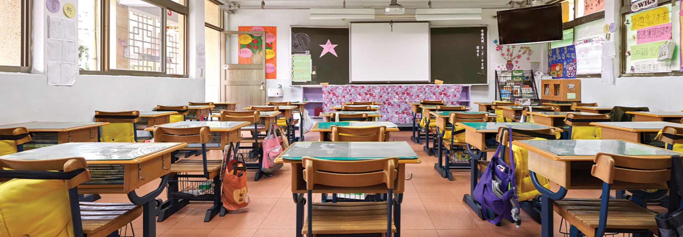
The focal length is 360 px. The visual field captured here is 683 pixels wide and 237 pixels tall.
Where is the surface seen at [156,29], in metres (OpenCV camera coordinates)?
(-3.01, -1.45, 5.85)

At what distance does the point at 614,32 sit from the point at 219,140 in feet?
21.0

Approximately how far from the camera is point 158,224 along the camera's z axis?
2662 millimetres

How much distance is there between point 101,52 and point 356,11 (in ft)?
16.5

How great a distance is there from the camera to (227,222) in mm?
2672

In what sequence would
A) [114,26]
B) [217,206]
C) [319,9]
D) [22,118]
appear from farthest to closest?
1. [319,9]
2. [114,26]
3. [22,118]
4. [217,206]

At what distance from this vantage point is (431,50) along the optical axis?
29.4 ft

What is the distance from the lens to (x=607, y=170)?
1396mm

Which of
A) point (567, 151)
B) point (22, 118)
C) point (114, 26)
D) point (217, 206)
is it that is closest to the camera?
point (567, 151)

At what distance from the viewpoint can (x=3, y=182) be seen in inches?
55.4

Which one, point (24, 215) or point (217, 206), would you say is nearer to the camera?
point (24, 215)

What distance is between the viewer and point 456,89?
28.6ft

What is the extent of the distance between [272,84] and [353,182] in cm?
792

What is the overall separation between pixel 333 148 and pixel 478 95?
8.06 metres

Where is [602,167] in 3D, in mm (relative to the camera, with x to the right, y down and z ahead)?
(1036, 193, 1426)

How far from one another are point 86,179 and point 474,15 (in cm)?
792

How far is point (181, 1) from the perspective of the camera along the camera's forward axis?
654 cm

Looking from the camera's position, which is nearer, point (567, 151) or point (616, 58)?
point (567, 151)

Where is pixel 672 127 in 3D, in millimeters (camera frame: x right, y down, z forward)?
(2116, 55, 2293)

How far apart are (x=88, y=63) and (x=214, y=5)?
455 cm

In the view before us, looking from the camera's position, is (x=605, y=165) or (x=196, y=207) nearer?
(x=605, y=165)

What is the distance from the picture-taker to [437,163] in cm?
454

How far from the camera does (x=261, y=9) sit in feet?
29.5
